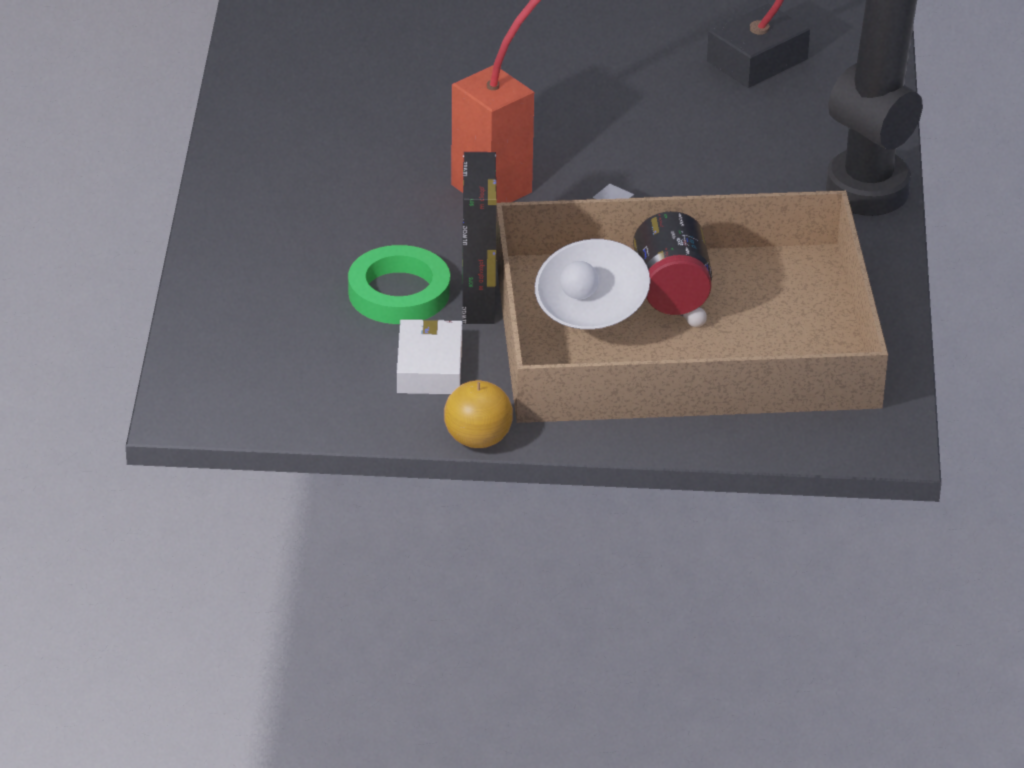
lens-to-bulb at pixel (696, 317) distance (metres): 4.0
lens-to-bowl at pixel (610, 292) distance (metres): 4.0
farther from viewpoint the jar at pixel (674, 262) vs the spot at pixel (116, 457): spot at pixel (116, 457)
